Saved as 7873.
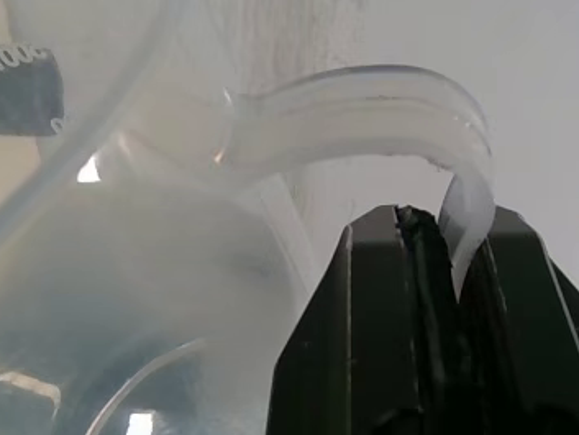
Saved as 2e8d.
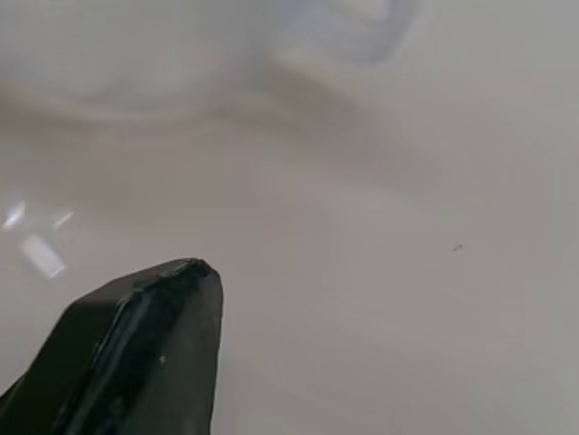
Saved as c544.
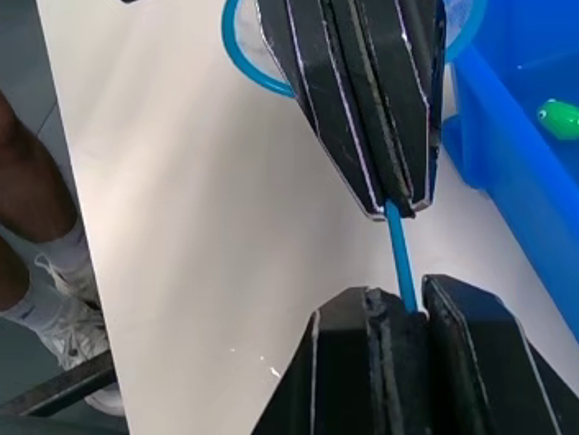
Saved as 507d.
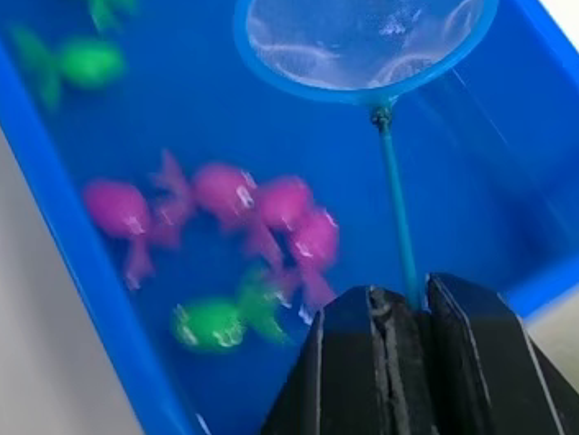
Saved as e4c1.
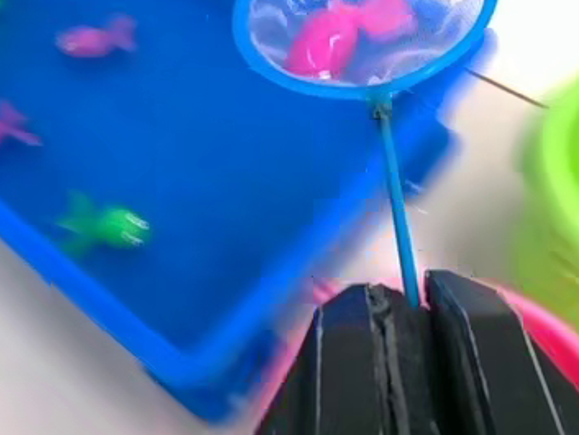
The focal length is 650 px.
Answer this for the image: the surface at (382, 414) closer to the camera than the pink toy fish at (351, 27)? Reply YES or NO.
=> YES
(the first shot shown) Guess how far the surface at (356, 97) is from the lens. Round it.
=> I'd estimate 8 centimetres.
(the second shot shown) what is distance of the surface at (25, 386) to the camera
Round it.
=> Approximately 6 centimetres.
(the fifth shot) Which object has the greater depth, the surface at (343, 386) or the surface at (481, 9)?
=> The surface at (481, 9), I'd say.
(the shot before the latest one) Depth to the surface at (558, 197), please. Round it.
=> Maybe 25 centimetres.
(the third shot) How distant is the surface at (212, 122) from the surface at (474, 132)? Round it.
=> About 17 centimetres, straight-line.
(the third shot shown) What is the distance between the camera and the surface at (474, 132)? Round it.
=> 24 centimetres.
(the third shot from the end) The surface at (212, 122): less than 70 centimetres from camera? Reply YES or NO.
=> YES
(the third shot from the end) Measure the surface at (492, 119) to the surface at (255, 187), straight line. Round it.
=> 14 centimetres
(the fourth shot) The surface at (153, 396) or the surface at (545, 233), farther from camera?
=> The more distant is the surface at (545, 233).
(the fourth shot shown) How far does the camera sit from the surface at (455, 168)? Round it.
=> That's 27 centimetres.
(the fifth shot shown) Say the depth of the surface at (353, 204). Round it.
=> 23 centimetres or so.
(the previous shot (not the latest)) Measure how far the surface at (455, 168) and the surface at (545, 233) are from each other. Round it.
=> Just about 5 centimetres.
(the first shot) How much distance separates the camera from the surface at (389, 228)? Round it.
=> It's about 7 centimetres away.
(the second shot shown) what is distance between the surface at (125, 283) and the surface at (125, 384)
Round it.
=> roughly 2 centimetres
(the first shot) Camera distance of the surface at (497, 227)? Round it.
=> It's about 7 centimetres away.
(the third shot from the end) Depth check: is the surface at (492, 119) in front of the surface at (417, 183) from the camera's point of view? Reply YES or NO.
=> NO
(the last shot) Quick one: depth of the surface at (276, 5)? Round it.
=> I'd say 18 centimetres.
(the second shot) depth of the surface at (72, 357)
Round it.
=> Estimated at 7 centimetres.
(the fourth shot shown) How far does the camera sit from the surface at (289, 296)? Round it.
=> Roughly 23 centimetres.
